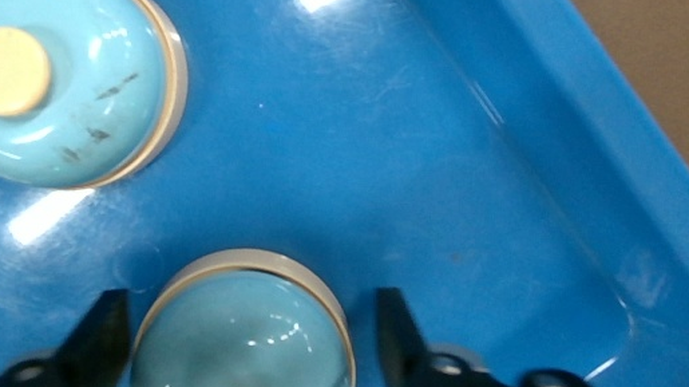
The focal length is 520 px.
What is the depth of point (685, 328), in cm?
13.7
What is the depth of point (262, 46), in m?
0.157
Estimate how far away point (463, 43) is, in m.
0.148
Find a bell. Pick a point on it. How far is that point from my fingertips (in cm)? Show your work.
Where the fingertips would meet: at (251, 305), depth ≈ 16.4 cm
Bell: at (244, 355), depth ≈ 12.3 cm
Forward = object depth − fingertip depth = 12.3 − 16.4 = -4.1 cm
Right of the fingertips ≈ 0.1 cm
Down from the fingertips ≈ -0.3 cm
Straight-line distance = √(forward² + right² + down²) = √((-4.1)² + 0.1² + (-0.3)²) = 4.1 cm
